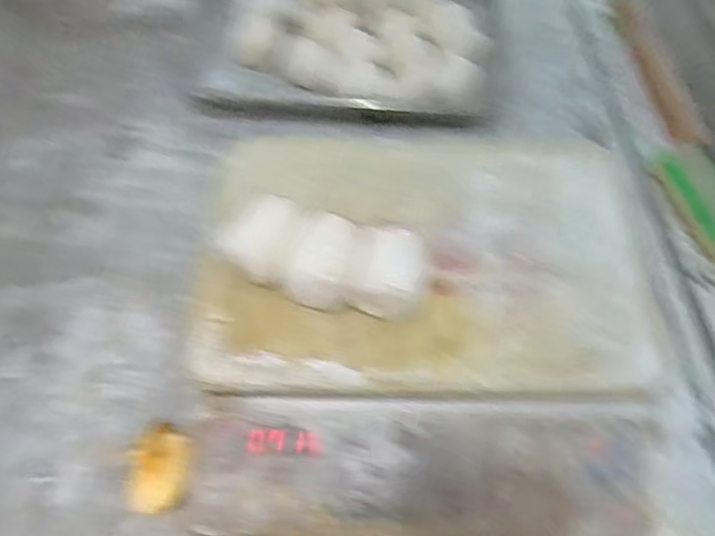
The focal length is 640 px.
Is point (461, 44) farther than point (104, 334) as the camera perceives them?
Yes

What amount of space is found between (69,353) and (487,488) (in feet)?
1.187

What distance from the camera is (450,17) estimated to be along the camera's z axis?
0.753 metres

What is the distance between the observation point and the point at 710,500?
0.477 m

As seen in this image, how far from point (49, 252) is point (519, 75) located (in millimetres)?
548

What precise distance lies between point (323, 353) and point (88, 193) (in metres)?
0.358

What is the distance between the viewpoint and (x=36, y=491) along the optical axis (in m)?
0.487

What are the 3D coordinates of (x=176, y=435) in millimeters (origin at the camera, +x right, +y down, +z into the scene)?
(-129, 120, 465)

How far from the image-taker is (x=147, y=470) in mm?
461

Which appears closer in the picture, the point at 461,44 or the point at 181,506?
the point at 181,506

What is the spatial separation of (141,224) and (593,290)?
43.4 centimetres

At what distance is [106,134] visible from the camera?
0.716 meters

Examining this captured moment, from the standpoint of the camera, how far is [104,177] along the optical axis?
67.3 cm

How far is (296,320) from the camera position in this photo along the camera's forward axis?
0.452 m

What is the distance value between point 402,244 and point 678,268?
0.319 metres

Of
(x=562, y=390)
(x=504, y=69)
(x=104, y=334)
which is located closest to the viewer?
(x=562, y=390)

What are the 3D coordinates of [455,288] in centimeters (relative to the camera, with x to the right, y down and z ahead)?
(7.2, 1.5, 46.1)

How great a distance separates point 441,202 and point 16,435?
380 mm

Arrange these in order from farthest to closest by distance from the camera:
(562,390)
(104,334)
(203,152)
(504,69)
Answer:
(504,69), (203,152), (104,334), (562,390)

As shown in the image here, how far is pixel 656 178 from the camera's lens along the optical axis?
637 millimetres

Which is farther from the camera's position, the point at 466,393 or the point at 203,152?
the point at 203,152

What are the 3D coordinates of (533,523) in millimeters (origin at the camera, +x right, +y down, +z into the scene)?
(125, 181, 442)

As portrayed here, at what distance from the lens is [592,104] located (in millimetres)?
712
